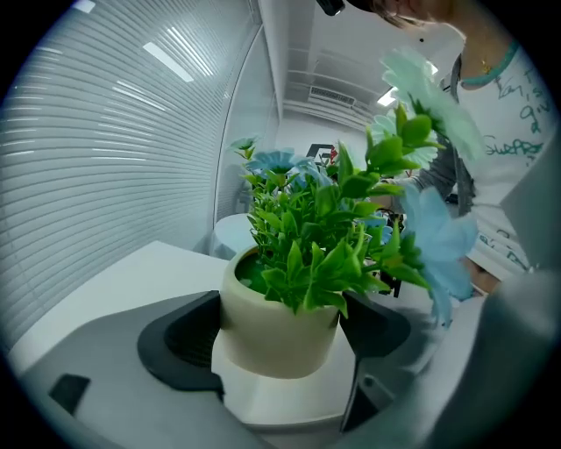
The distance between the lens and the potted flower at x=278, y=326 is 7.2 centimetres.
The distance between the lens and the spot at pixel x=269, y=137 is 196.3 centimetres.
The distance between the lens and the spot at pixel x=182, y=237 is 59.4 centimetres.
